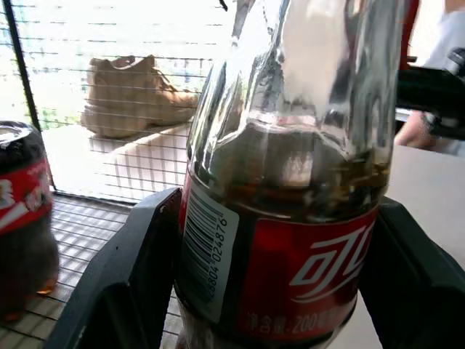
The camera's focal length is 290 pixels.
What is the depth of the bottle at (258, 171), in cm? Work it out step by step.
Physical size ≈ 4.5 cm
Endpoints: (187, 165), (387, 183)
Apparent size = √((387 - 187)² + (183 - 165)²) = 201 px
Depth = focal length × physical size / apparent size = 290 × 4.5 / 201 = 6.5 cm
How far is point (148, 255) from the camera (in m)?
0.065
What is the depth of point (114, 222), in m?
0.271
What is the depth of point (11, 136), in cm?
14.0
